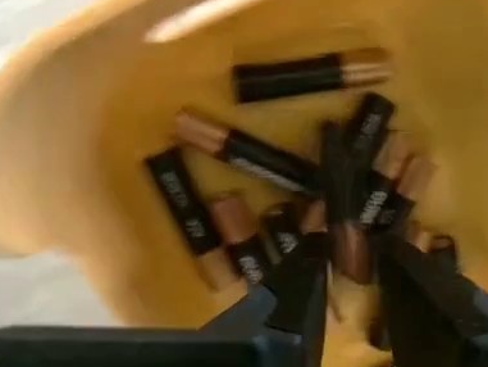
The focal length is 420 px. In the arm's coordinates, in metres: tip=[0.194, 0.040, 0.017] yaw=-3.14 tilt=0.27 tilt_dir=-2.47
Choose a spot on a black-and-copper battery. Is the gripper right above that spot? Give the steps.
Black-and-copper battery: at (235, 218)
Spot straight below the gripper: (324, 233)
Gap right in the image: about -0.027 m
Gap up in the image: about 0.007 m
Image right, in the arm's axes = (cos(yaw), sin(yaw)) = (cos(-3.14), sin(-3.14)) = (-1.000, -0.002)
Image up, in the arm's axes = (-sin(yaw), cos(yaw)) = (0.002, -1.000)
Move = gap right * image right + gap up * image up = -0.027 * (-1.000, -0.002) + 0.007 * (0.002, -1.000) = (0.027, -0.007) m
Goal = tip + move = (0.194, 0.040) + (0.027, -0.007) = (0.221, 0.033) m
Distance to move = sqrt(0.027^2 + (-0.007)^2) = 0.028 m
Lined up (within 0.02 m)? 0.028 >= 0.02, so no
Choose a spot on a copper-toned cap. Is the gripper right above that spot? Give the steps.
Copper-toned cap: at (203, 132)
Spot straight below the gripper: (324, 233)
Gap right in the image: about -0.035 m
Gap up in the image: about 0.031 m
Image right, in the arm's axes = (cos(yaw), sin(yaw)) = (cos(-3.14), sin(-3.14)) = (-1.000, -0.002)
Image up, in the arm's axes = (-sin(yaw), cos(yaw)) = (0.002, -1.000)
Move = gap right * image right + gap up * image up = -0.035 * (-1.000, -0.002) + 0.031 * (0.002, -1.000) = (0.035, -0.031) m
Goal = tip + move = (0.194, 0.040) + (0.035, -0.031) = (0.229, 0.009) m
Distance to move = sqrt(0.035^2 + (-0.031)^2) = 0.047 m
Lined up (within 0.02 m)? 0.047 >= 0.02, so no
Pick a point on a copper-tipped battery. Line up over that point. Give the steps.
Copper-tipped battery: at (351, 68)
Spot straight below the gripper: (324, 233)
Gap right in the image: about 0.005 m
Gap up in the image: about 0.047 m
Image right, in the arm's axes = (cos(yaw), sin(yaw)) = (cos(-3.14), sin(-3.14)) = (-1.000, -0.002)
Image up, in the arm's axes = (-sin(yaw), cos(yaw)) = (0.002, -1.000)
Move = gap right * image right + gap up * image up = 0.005 * (-1.000, -0.002) + 0.047 * (0.002, -1.000) = (-0.005, -0.047) m
Goal = tip + move = (0.194, 0.040) + (-0.005, -0.047) = (0.189, -0.007) m
Distance to move = sqrt((-0.005)^2 + (-0.047)^2) = 0.047 m
Lined up before moving (within 0.02 m)? 0.047 >= 0.02, so no
